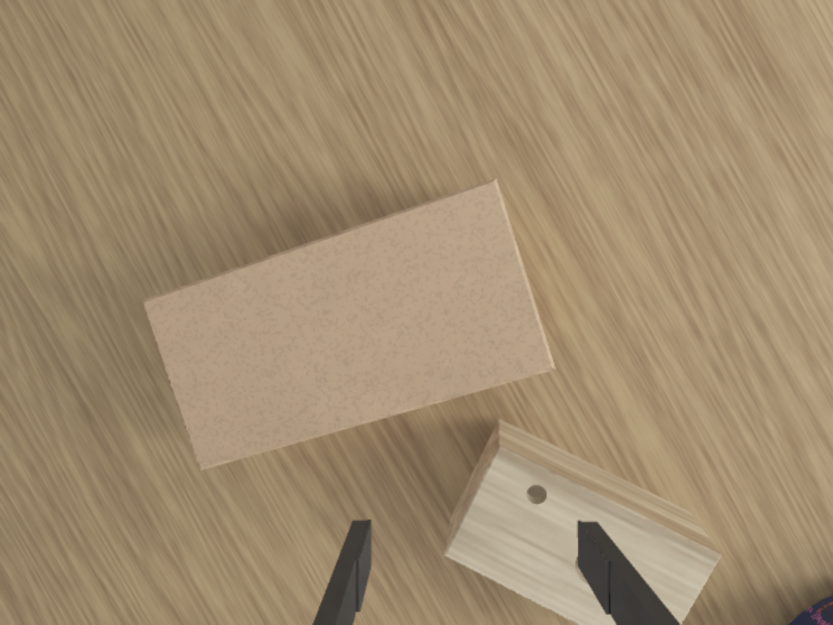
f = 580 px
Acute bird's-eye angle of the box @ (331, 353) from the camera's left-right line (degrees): 18
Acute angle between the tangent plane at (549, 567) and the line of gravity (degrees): 90
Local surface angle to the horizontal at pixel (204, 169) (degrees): 0
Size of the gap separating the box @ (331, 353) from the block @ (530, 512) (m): 0.02
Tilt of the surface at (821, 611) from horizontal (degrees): 90
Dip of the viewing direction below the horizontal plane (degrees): 80
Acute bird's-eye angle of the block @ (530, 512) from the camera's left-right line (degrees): 25
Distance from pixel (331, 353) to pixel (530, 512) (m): 0.07
